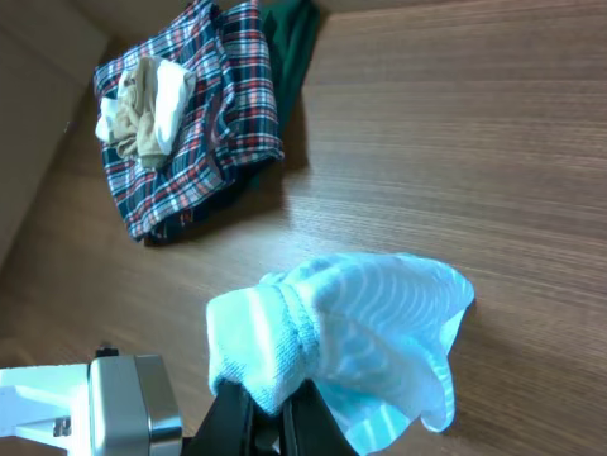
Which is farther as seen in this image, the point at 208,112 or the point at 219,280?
the point at 219,280

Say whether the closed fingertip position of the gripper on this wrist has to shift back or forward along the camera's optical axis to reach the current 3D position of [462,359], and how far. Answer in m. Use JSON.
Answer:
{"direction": "forward", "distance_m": 0.234}

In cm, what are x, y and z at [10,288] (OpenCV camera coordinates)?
(-47.9, 9.8, 63.5)

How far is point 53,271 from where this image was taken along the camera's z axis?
597 millimetres

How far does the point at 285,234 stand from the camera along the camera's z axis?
17.24 inches

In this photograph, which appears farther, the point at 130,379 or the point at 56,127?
the point at 56,127

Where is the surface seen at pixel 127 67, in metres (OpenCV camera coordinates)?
(-0.220, -0.200, 0.494)

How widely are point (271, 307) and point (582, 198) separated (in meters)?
0.330

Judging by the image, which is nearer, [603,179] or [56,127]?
[603,179]

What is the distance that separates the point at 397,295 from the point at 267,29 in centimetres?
46.5

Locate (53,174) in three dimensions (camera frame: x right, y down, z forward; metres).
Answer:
(-0.436, -0.094, 0.685)

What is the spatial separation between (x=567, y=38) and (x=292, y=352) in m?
0.425

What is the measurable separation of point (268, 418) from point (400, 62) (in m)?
0.441

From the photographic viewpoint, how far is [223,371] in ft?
0.257

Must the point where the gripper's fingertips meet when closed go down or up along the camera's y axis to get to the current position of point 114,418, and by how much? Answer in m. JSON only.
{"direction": "down", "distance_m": 0.021}

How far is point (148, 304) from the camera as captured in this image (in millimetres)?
490

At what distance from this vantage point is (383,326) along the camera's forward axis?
0.392 ft

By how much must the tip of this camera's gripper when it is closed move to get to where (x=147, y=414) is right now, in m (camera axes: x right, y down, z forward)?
(-0.040, 0.021, 0.025)

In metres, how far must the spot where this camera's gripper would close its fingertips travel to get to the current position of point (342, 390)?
0.022

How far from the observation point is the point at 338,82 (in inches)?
18.66

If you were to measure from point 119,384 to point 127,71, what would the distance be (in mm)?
447

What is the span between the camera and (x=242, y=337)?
0.274ft

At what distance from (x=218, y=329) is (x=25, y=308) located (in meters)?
0.664

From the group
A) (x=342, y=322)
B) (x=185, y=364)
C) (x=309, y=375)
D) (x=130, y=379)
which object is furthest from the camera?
(x=185, y=364)

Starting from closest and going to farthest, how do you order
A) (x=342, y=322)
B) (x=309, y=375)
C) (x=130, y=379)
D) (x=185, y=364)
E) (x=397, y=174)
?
(x=309, y=375), (x=342, y=322), (x=130, y=379), (x=397, y=174), (x=185, y=364)

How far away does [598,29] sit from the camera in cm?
36.7

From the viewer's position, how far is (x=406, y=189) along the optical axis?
39.5 centimetres
